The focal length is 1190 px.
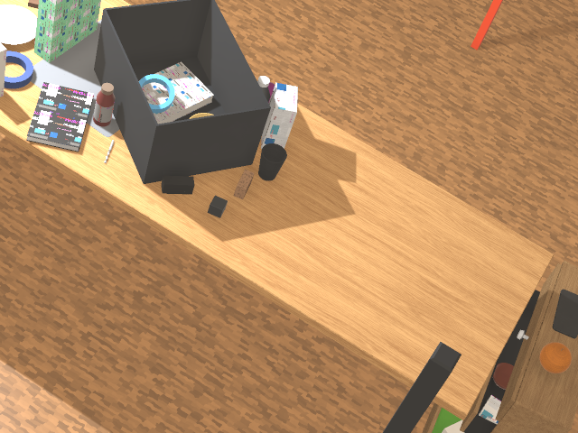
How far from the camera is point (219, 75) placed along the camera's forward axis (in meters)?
3.16

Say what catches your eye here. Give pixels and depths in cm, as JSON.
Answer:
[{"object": "book", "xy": [60, 117], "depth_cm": 300.4}, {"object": "box", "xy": [280, 115], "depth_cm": 302.3}]

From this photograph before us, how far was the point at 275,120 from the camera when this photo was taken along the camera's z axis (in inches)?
119.67

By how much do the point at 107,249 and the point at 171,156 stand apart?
1.00 m

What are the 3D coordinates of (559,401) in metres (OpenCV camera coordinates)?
(0.710, 0.487, 3.117)

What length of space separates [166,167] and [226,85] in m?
0.32

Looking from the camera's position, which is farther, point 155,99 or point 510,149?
point 510,149

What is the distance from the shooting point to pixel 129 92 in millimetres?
2924

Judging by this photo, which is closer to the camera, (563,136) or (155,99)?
(155,99)

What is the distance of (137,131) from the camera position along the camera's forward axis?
2.92 metres

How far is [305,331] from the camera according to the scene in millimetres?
3819

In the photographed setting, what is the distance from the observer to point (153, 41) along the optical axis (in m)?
3.16

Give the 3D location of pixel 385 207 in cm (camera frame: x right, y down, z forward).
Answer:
(25.1, -2.5, 310.4)

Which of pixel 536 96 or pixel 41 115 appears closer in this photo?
pixel 41 115

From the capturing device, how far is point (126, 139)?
3.01m

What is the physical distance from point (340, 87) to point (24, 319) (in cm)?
159.7

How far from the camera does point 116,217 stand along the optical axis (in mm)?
3918

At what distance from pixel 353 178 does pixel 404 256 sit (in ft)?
0.88
